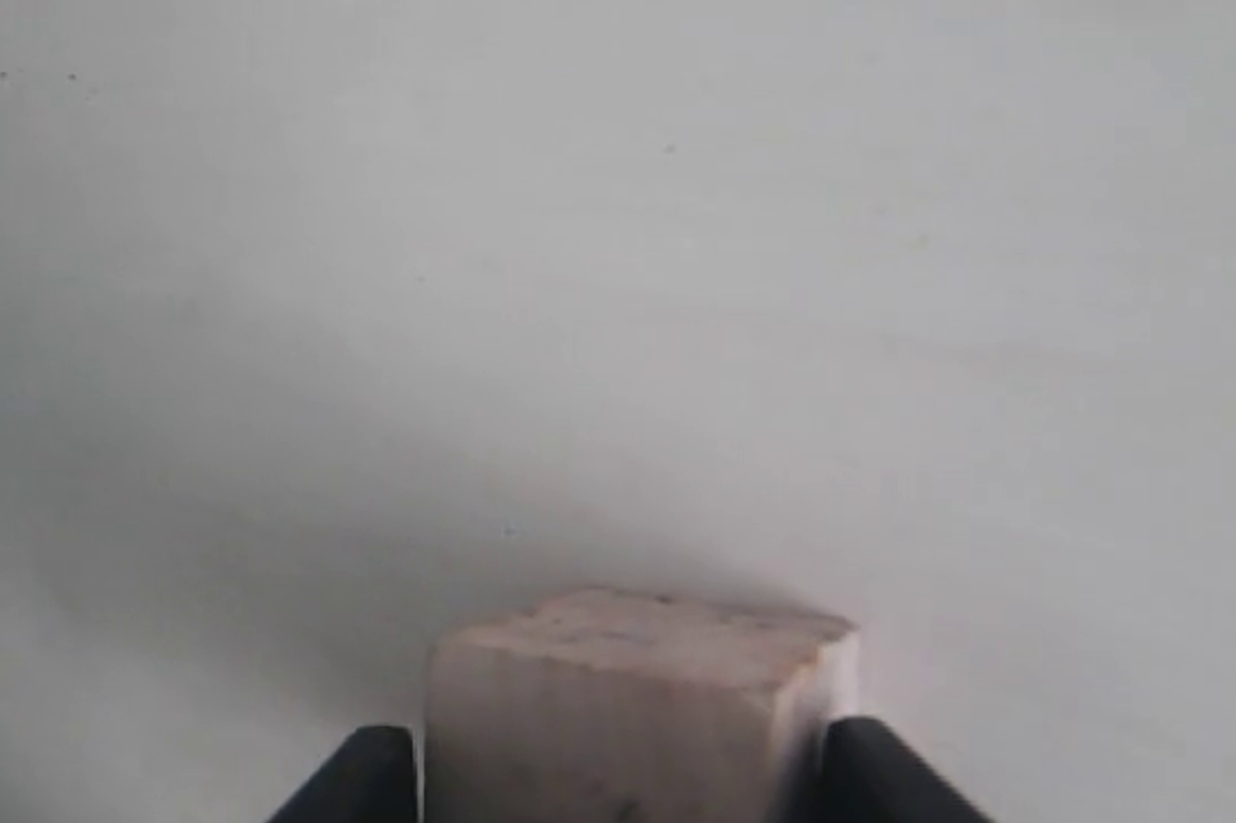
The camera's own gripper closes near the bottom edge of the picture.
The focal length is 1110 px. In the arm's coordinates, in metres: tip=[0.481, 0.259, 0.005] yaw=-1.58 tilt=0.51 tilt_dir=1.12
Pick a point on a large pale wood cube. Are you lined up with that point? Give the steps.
Large pale wood cube: pixel (625, 742)
Going straight down, the gripper lands at: (620, 810)
Gap right in the image ~ 0.006 m
Gap up in the image ~ 0.012 m
Image right, in the arm's axes = (cos(yaw), sin(yaw)) = (cos(-1.58), sin(-1.58)) = (-0.009, -1.000)
Image up, in the arm's axes = (-sin(yaw), cos(yaw)) = (1.000, -0.009)
Move = gap right * image right + gap up * image up = 0.006 * (-0.009, -1.000) + 0.012 * (1.000, -0.009) = (0.012, -0.006) m
Goal = tip + move = (0.481, 0.259) + (0.012, -0.006) = (0.493, 0.253) m
Length of the move = sqrt(0.012**2 + (-0.006)**2) = 0.013 m
Lined up (within 0.02 m)? 0.013 < 0.02, so yes
